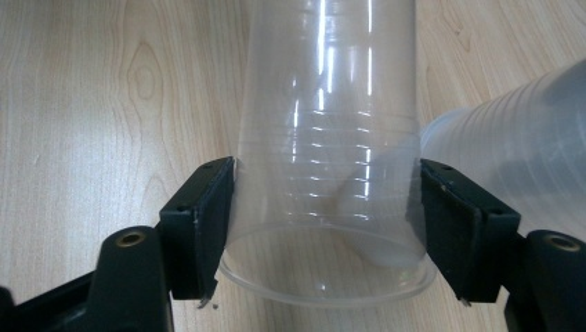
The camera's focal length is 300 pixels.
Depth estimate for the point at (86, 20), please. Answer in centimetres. Maybe 20.6 centimetres.
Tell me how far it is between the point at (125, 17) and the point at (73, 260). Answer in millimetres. ~166 millimetres
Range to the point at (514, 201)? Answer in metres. Approximately 0.089 metres.
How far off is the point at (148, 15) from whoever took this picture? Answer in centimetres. 21.7 centimetres, roughly.
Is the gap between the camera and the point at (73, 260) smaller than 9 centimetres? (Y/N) N
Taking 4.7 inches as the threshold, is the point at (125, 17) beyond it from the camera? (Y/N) Y
